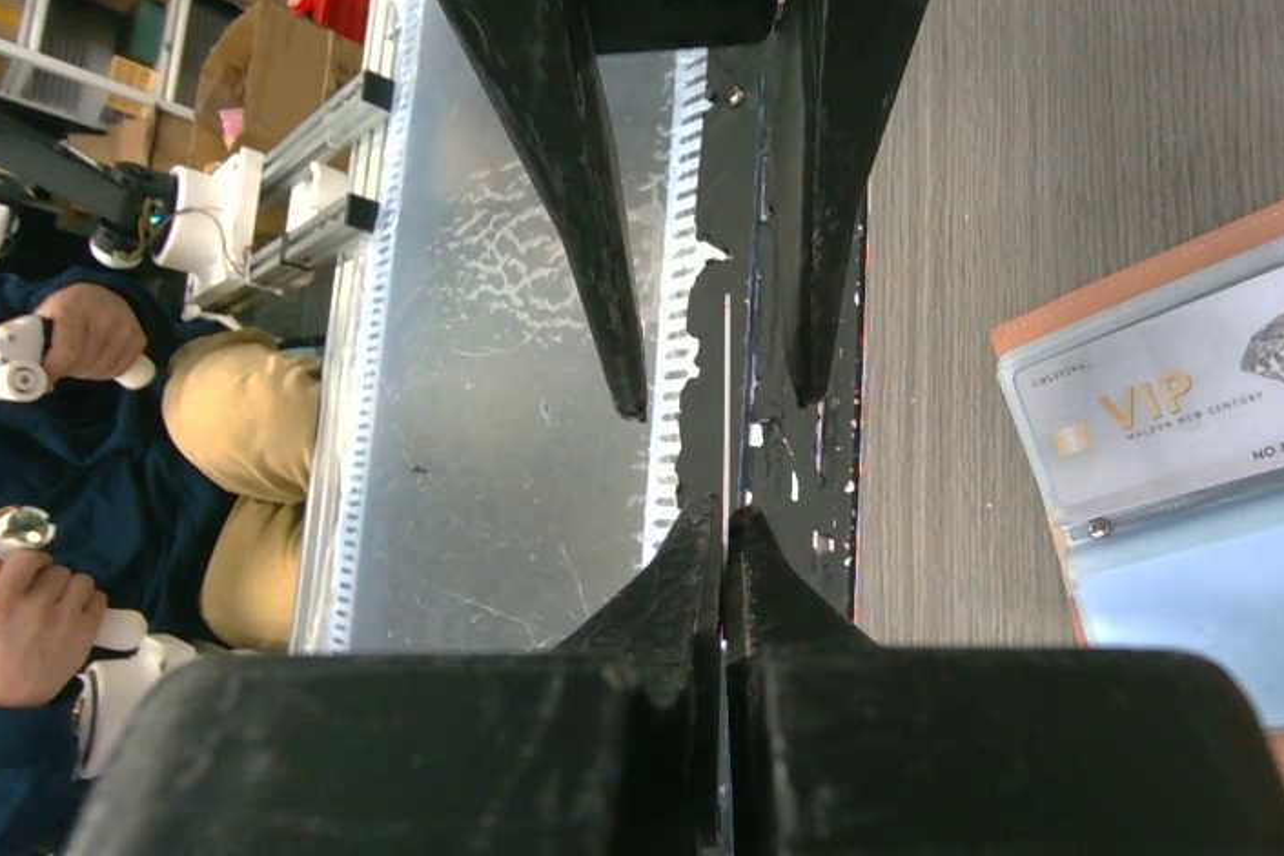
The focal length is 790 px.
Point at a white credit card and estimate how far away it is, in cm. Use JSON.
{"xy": [1204, 399], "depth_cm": 23.4}
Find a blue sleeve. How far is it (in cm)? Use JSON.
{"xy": [30, 787], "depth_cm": 71.9}
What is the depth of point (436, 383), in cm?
57.6
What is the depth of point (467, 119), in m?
0.60
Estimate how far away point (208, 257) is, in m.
0.83
